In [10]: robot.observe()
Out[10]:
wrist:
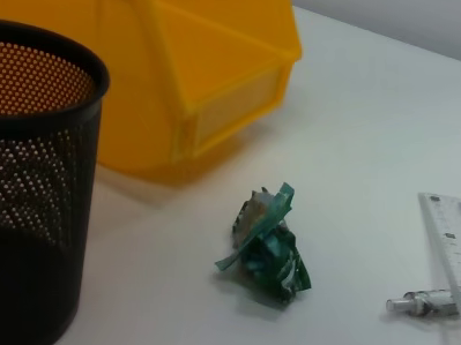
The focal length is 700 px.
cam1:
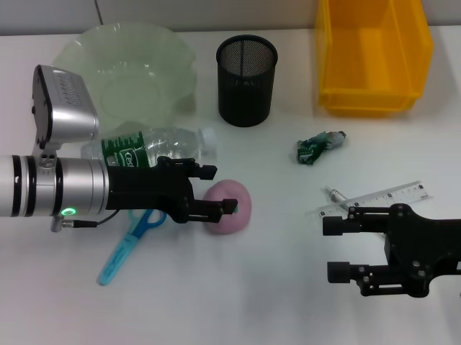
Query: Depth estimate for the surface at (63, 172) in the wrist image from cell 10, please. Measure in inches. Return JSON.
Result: {"answer_in": 9.3}
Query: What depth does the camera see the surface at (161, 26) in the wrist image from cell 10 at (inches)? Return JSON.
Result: {"answer_in": 13.3}
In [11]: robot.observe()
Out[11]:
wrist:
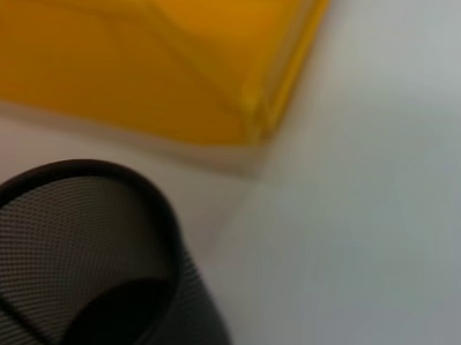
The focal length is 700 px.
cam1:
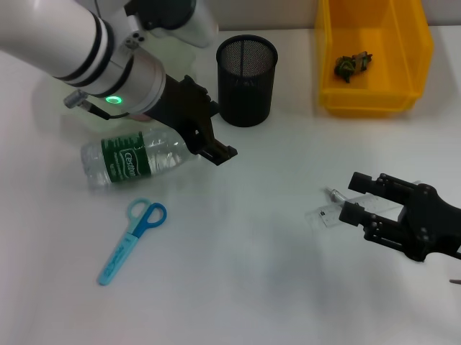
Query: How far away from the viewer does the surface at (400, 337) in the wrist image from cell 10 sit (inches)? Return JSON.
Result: {"answer_in": 12.7}
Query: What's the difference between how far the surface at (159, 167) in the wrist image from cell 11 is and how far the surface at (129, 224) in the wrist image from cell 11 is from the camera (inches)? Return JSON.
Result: {"answer_in": 3.7}
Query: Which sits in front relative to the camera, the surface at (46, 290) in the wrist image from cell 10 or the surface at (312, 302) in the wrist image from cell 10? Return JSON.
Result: {"answer": "surface at (46, 290) in the wrist image from cell 10"}
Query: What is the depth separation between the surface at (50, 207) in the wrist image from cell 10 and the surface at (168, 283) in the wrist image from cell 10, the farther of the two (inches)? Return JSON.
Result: {"answer_in": 3.3}
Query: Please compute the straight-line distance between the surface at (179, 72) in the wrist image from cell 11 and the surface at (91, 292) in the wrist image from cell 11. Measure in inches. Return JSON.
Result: {"answer_in": 4.3}
